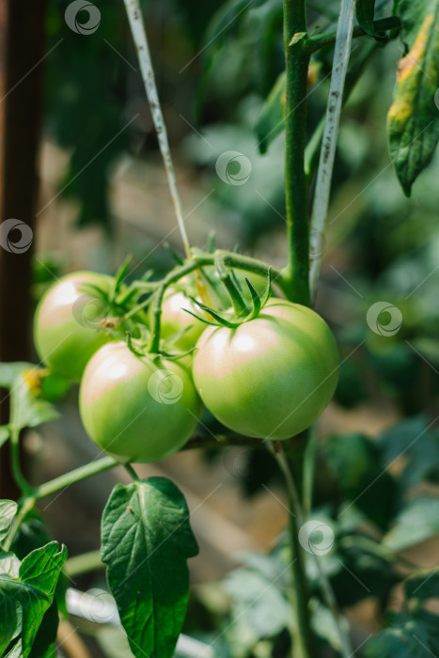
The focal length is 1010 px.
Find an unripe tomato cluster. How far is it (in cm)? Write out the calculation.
Pixel: (175, 387)
Edge pixels: (37, 348), (336, 382)
Size in the image = √((336 - 37)² + (382 - 348)²) = 301 px
True size ≈ 14.9 cm
Distance from the camera = focal length × true size / size in the image = 1010 × 14.9 / 301 = 50.0 cm
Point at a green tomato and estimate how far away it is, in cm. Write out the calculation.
Pixel: (268, 371)
Edge pixels: (200, 396), (336, 345)
Size in the image = √((336 - 200)² + (396 - 345)²) = 145 px
True size ≈ 6.8 cm
Distance from the camera = focal length × true size / size in the image = 1010 × 6.8 / 145 = 47.4 cm
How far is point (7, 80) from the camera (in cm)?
72.4
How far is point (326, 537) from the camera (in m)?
0.738
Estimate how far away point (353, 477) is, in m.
0.725
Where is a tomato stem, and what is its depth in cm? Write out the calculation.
Pixel: (196, 266)
Edge pixels: (153, 307), (262, 260)
Size in the image = √((262 - 153)² + (307 - 260)²) = 119 px
True size ≈ 6.0 cm
Distance from the camera = focal length × true size / size in the image = 1010 × 6.0 / 119 = 50.9 cm
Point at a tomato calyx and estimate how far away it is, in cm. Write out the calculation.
Pixel: (236, 302)
Edge pixels: (197, 319), (271, 287)
Size in the image = √((271 - 197)² + (319 - 287)²) = 81 px
True size ≈ 3.9 cm
Distance from the camera = focal length × true size / size in the image = 1010 × 3.9 / 81 = 48.6 cm
